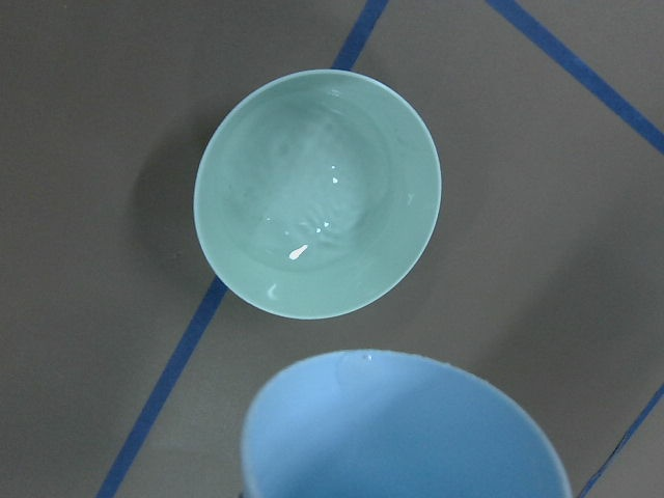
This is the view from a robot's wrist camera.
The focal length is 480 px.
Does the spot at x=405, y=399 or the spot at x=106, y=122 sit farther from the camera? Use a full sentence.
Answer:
Between the spot at x=405, y=399 and the spot at x=106, y=122, the one lying at greater depth is the spot at x=106, y=122.
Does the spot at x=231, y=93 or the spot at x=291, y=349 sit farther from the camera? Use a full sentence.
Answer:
Between the spot at x=231, y=93 and the spot at x=291, y=349, the one lying at greater depth is the spot at x=291, y=349.
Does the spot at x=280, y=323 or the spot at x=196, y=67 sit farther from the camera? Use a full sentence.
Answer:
Between the spot at x=280, y=323 and the spot at x=196, y=67, the one lying at greater depth is the spot at x=280, y=323.
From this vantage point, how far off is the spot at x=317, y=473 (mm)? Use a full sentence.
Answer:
By my estimate, the spot at x=317, y=473 is 166 mm from the camera.
